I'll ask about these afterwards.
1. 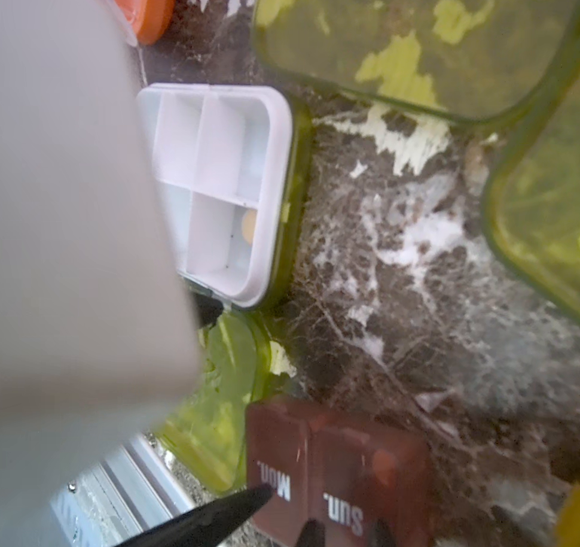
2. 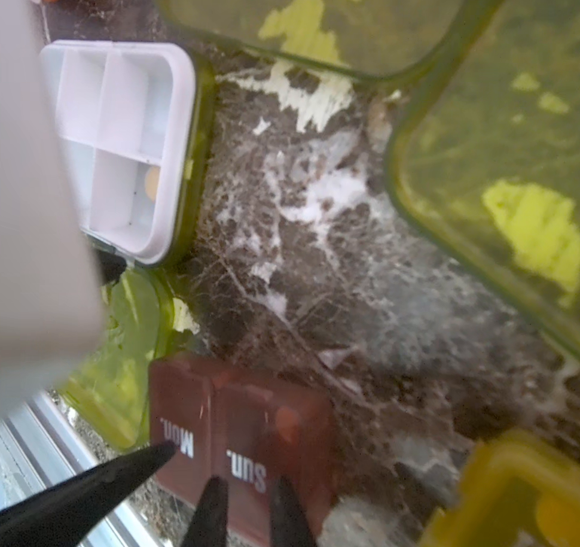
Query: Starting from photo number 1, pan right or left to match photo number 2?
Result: Right
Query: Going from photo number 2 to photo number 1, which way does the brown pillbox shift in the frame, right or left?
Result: Right
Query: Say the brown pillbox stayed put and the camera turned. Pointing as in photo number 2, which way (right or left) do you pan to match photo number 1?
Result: Left
